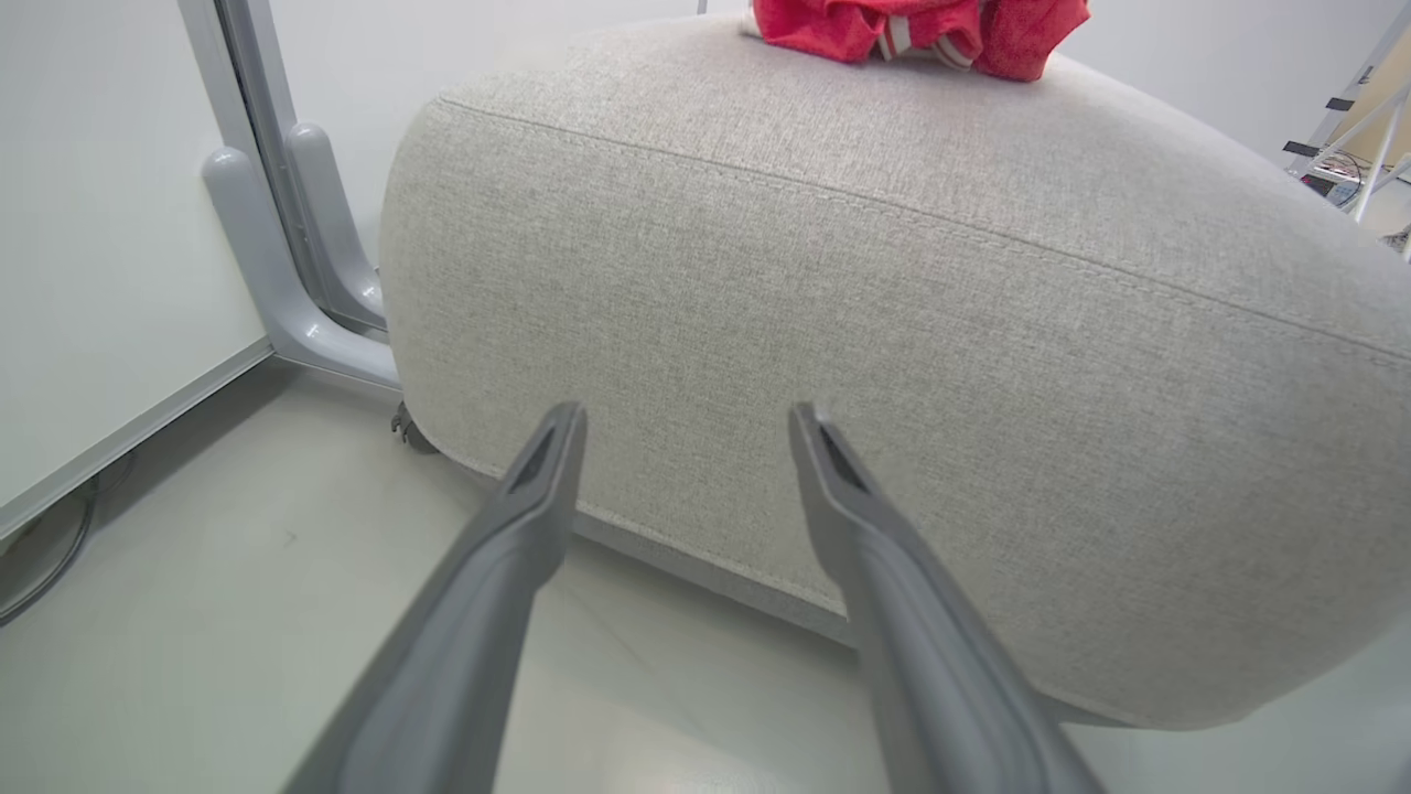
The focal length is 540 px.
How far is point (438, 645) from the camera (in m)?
0.063
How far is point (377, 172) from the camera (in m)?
0.546
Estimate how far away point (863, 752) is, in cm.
35.4
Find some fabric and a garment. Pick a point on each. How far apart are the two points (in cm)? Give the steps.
Fabric: pixel (722, 227), depth ≈ 22.1 cm
Garment: pixel (997, 36), depth ≈ 28.4 cm
Difference across the image ≈ 19.5 cm
Depth difference = 28.4 − 22.1 = 6.3 cm
Distance = √(difference across the image² + depth difference²) = √(19.5² + 6.3²) = 20.5 cm
